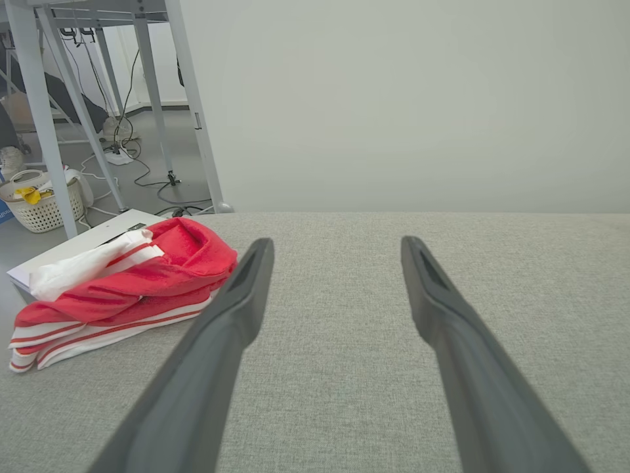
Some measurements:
Weighing the garment near (x=127, y=289) against the basket near (x=44, y=204) for camera distance, the nearer is the garment.
The spot at (x=101, y=139) sits 1.854 meters from the camera.
From the viewpoint, the spot at (x=33, y=78) is farther than the spot at (x=126, y=264) by approximately 0.497 meters.
The camera sees the spot at (x=125, y=94) at a depth of 2.365 meters.
The camera is separated from the spot at (x=468, y=68) by 0.497 meters.
